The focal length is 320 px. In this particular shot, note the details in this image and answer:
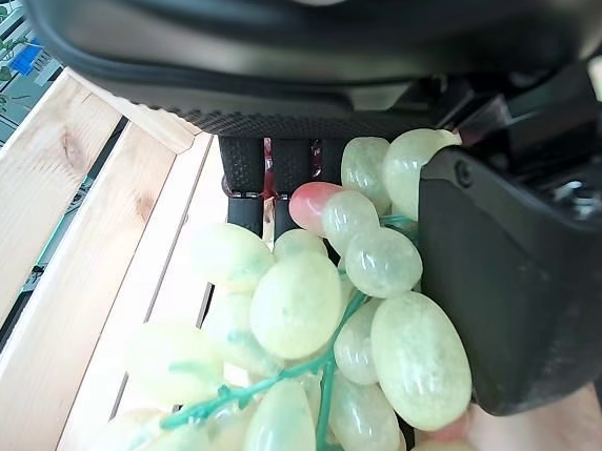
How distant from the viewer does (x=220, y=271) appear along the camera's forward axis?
9.4 cm

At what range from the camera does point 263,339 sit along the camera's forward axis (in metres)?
0.084

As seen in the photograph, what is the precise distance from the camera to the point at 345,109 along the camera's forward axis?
66 millimetres

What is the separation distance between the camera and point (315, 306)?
82 millimetres

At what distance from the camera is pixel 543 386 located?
0.203 feet

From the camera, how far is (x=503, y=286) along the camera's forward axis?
0.197ft

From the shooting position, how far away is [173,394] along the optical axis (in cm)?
8.9

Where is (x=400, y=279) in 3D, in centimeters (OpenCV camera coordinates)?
(2.5, 1.4, 8.1)

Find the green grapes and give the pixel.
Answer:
[303,318]

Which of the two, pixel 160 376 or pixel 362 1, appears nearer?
pixel 362 1

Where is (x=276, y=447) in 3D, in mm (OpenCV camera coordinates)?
(-6, 56, 79)

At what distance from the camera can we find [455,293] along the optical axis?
0.075 metres

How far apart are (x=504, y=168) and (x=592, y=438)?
0.333 ft

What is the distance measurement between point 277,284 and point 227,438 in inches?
1.85

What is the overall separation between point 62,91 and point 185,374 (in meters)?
0.328

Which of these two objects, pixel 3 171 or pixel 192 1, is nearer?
pixel 192 1

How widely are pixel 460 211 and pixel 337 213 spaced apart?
0.038 m

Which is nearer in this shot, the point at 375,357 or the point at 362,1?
the point at 362,1
